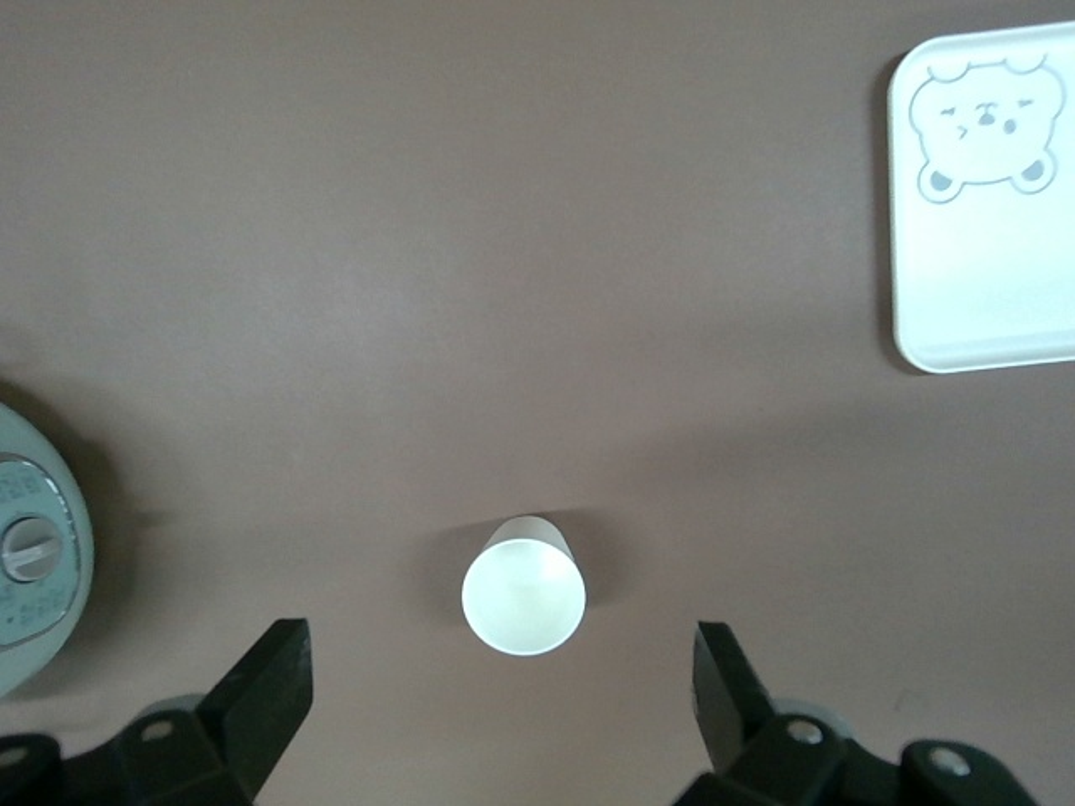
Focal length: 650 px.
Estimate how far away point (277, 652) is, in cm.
13.3
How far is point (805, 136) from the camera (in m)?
0.442
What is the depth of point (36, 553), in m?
0.404
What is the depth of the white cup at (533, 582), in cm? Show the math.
True size ≈ 7.7 cm
Edges: (479, 637), (567, 549)
Size in the image = √((567 - 479)² + (637 - 549)²) = 124 px
Distance = focal length × true size / size in the image = 650 × 7.7 / 124 = 40.4 cm
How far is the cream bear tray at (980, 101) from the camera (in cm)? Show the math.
True size ≈ 22.1 cm
Edges: (981, 34), (981, 368)
Size in the image = 368 - 34 = 334 px
Distance = focal length × true size / size in the image = 650 × 22.1 / 334 = 43.0 cm
